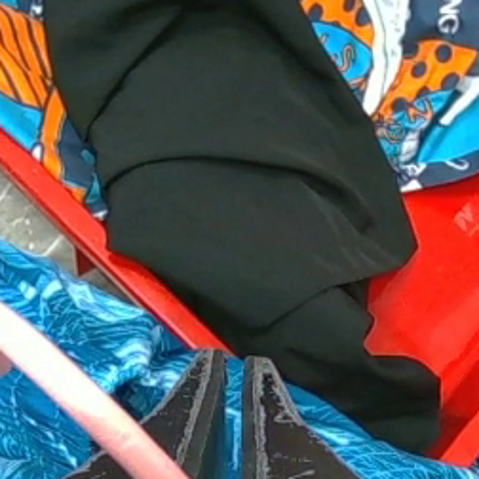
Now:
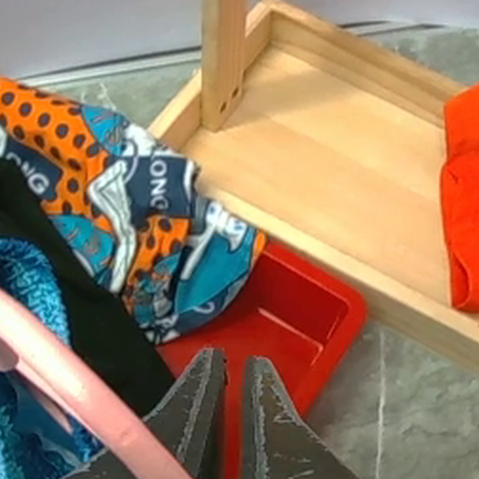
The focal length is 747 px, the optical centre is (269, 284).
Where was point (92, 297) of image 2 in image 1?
[349, 116]
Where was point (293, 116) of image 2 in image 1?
out of view
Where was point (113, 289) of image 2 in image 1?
[367, 113]
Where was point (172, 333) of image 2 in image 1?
[414, 183]
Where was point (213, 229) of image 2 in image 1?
out of view
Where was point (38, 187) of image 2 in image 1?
out of view
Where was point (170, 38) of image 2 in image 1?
out of view
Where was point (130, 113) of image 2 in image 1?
out of view
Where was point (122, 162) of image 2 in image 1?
out of view
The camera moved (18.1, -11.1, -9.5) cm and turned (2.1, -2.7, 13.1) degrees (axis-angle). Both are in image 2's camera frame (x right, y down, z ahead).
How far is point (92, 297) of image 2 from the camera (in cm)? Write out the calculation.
Same point in image 1: (349, 116)
Lens distortion: small
With the camera's turn undone = (349, 116) rotated by (-2.1, 2.7, -13.1) degrees = (347, 126)
Parallax in x = 347 - 92 = 255 px
Pixels from centre = 347 - 269 = 78 px
Depth = (focal length * move right - pixels from centre * move ahead) / parallax = (747 * 18.1 - 78 * (-9.5)) / 255 = (13520.7 - (-741)) / 255 = 14261.7 / 255 = 55.9 cm
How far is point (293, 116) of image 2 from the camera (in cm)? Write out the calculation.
Same point in image 1: out of view, so can't triangulate
Depth by eye ~ 71.3 cm
